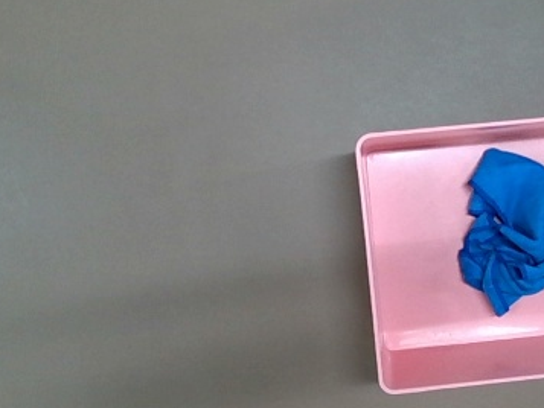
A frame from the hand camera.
Q1. What's the distance from my viewpoint to the cloth in cm?
A1. About 56.2 cm from the camera.

Q2. Under 30 cm from the camera, the surface at (217, 149)? Yes or no?
A2. no

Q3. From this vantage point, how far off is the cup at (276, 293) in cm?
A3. I can't find the cup in this picture.

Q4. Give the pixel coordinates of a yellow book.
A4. I can't see the yellow book here.

